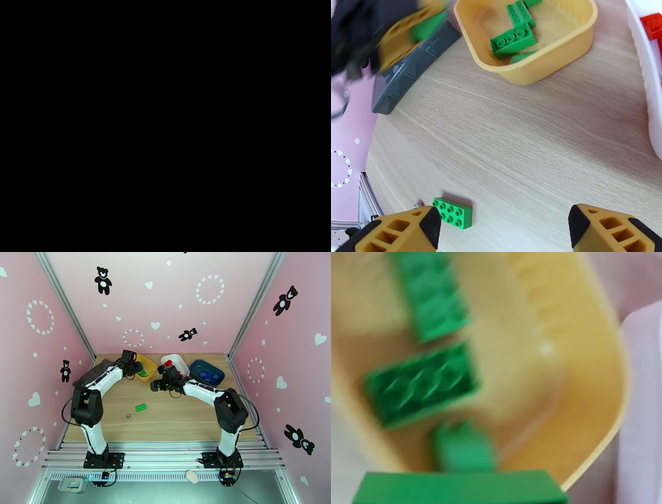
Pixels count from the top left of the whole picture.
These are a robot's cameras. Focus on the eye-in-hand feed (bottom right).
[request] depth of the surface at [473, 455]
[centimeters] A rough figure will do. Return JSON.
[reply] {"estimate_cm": 21}
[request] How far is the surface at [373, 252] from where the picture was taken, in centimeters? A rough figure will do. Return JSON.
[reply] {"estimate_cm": 21}
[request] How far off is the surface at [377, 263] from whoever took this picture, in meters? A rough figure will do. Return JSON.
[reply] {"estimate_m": 0.21}
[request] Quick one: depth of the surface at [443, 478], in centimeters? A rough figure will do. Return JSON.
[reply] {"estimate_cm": 8}
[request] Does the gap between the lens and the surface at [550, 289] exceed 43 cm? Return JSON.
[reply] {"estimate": false}
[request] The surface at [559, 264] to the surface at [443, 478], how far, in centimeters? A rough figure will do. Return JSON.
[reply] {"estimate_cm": 18}
